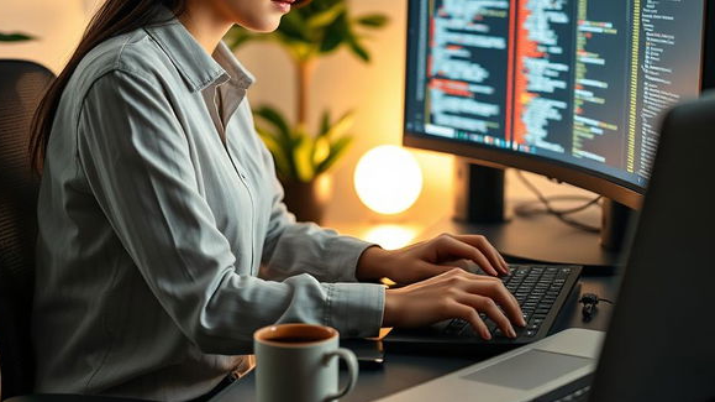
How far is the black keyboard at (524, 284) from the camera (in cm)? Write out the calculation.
Endpoints: (432, 329), (580, 268)
Actual size ≈ 19.1 cm
Apparent size = √((580 - 432)² + (329 - 268)²) = 160 px
Focal length ≈ 1100 px
Distance from the camera = focal length × actual size / apparent size = 1100 × 19.1 / 160 = 131.3 cm
